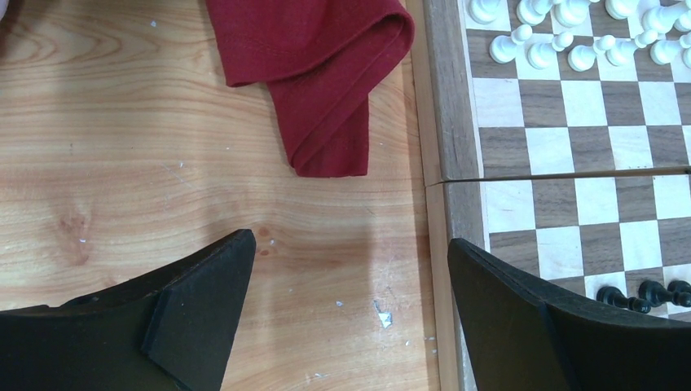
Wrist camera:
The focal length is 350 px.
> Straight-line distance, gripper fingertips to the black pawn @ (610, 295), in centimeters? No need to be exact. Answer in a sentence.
Distance from the claw tips to the black pawn @ (610, 295) is estimated at 17 cm.
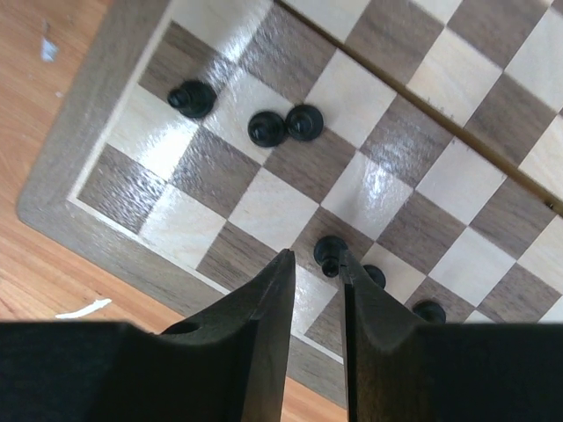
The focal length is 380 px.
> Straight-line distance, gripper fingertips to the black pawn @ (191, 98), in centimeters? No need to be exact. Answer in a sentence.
Distance from the claw tips to the black pawn @ (191, 98) is estimated at 8 cm.
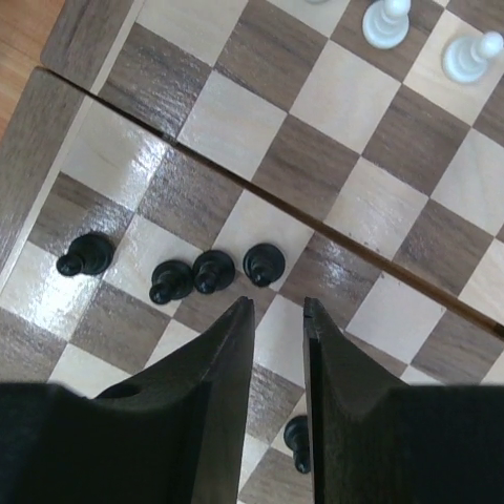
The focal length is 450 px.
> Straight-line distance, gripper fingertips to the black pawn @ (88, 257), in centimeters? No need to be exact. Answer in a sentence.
Distance from the claw tips to the black pawn @ (88, 257) is estimated at 7 cm.
